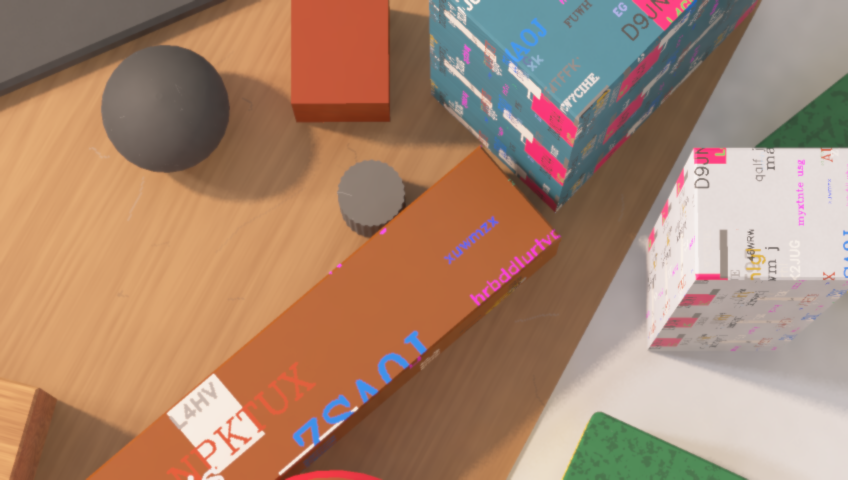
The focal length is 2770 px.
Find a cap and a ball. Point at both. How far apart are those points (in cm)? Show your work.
Cap: pixel (370, 196), depth ≈ 91.6 cm
Ball: pixel (165, 108), depth ≈ 90.5 cm
Gap across the image ≈ 7.3 cm
Depth gap = 91.6 - 90.5 = 1.1 cm
Straight-line distance = √(gap across the image² + depth gap²) = √(7.3² + 1.1²) = 7.4 cm
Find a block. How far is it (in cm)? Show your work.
Pixel: (340, 60)
Opposite edges: (291, 61), (389, 61)
Apparent size = 389 - 291 = 98 px
Actual size ≈ 3.2 cm
Depth = focal length × actual size / apparent size = 2770 × 3.2 / 98 = 90.4 cm
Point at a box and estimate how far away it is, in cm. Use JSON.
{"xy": [747, 249], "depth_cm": 75.6}
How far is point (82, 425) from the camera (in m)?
0.933
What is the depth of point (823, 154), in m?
0.759
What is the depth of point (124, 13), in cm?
94.2
